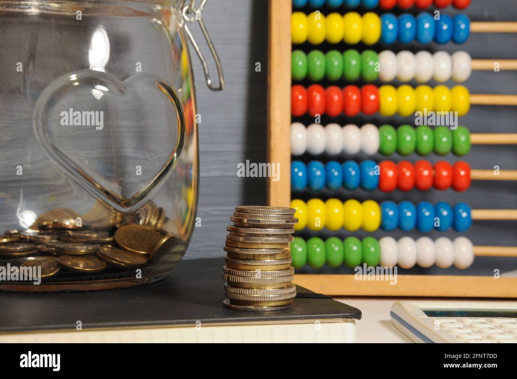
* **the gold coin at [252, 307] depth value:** 12.5 inches
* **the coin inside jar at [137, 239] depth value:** 13.9 inches
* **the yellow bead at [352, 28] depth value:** 17.6 inches
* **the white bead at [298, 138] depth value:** 17.4 inches
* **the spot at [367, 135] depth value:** 17.6 inches
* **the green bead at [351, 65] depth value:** 17.5 inches
